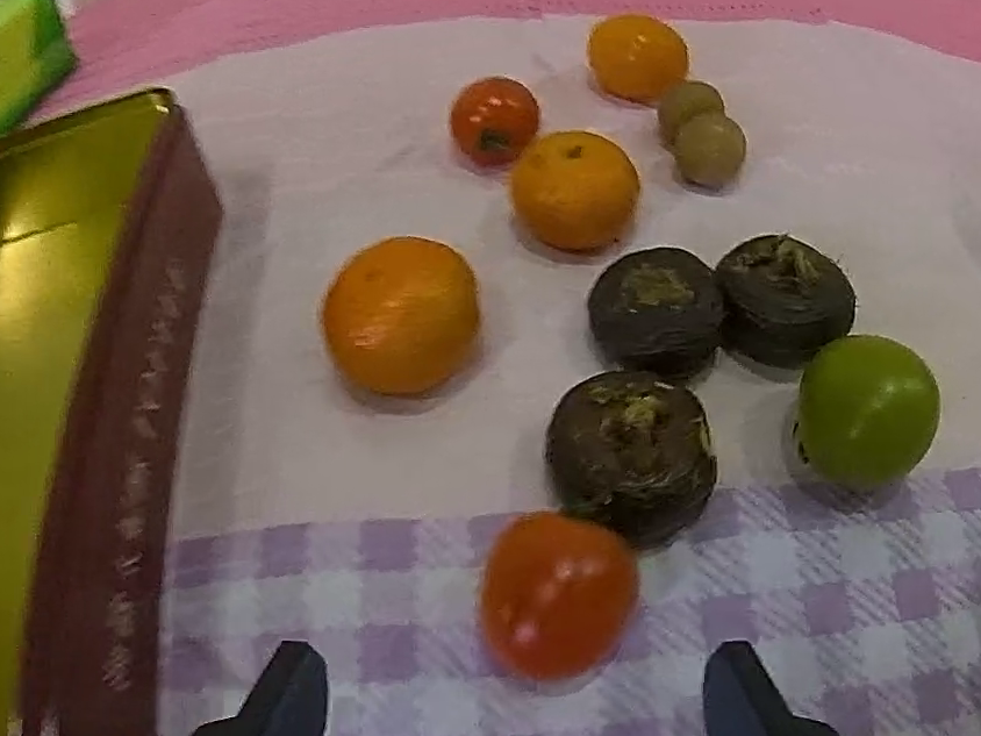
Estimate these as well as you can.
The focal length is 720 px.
(1) A puck slides from the green fruit at (868, 409) horizontally toward the right border of the image. Will it go over the image's central vertical line?
[A] no
[B] yes
Solution: A
(2) If this image were displayed normally, would the green fruit at (868, 409) show up on the right or left half?
[A] right
[B] left
Solution: A
